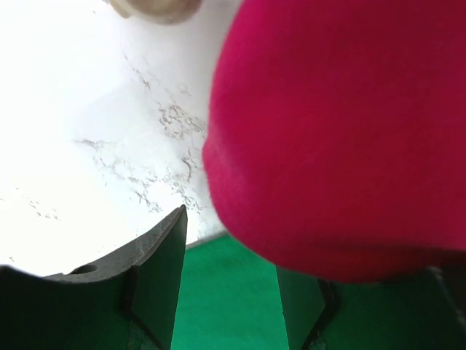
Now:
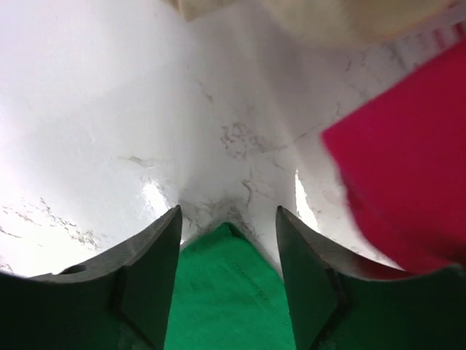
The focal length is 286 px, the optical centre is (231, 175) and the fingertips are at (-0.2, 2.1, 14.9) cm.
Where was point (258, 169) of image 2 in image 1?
[194, 147]
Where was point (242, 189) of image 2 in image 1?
[182, 166]
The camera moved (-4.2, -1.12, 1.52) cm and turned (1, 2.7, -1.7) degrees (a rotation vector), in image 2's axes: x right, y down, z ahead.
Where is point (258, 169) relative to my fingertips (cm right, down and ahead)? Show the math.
In image 1: (194, 147)
Lens distortion: small
With the camera's turn undone = (194, 147) rotated by (-1, -2.7, 1.7) degrees = (181, 151)
Parallax in x = 181 − 258 = -77 px
Pixels from centre = 181 − 231 = -50 px
Depth = (focal length × move right − pixels from centre × move ahead) ÷ parallax = (286 × (-4.2) − (-50) × 1.52) ÷ (-77) = (-1201.2 − (-76)) ÷ (-77) = -1125.2 ÷ (-77) = 14.6 cm
Right of the camera = (x − centre x) × depth ÷ focal length = (258 − 231) × 14.6 ÷ 286 = 1.4 cm
Down from the camera = (y − centre y) × depth ÷ focal length = (169 − 175) × 14.6 ÷ 286 = -0.3 cm
Offset = (right, down, depth) − fingertips = (1.4, -0.3, 14.6) − (-0.2, 2.1, 14.9) = (1.6, -2.4, -0.3) cm
Between the fingers? no
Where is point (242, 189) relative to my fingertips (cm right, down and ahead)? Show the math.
In image 1: (182, 166)
Lens distortion: small
With the camera's turn undone = (182, 166) rotated by (-1, -2.7, 1.7) degrees = (168, 169)
Parallax in x = 168 − 242 = -74 px
Pixels from centre = 168 − 231 = -63 px
Depth = (focal length × move right − pixels from centre × move ahead) ÷ parallax = (286 × (-4.2) − (-63) × 1.52) ÷ (-74) = (-1201.2 − (-95.76)) ÷ (-74) = -1105.44 ÷ (-74) = 14.9 cm
Right of the camera = (x − centre x) × depth ÷ focal length = (242 − 231) × 14.9 ÷ 286 = 0.6 cm
Down from the camera = (y − centre y) × depth ÷ focal length = (189 − 175) × 14.9 ÷ 286 = 0.7 cm
Offset = (right, down, depth) − fingertips = (0.6, 0.7, 14.9) − (-0.2, 2.1, 14.9) = (0.8, -1.4, 0.0) cm
Between the fingers? maybe
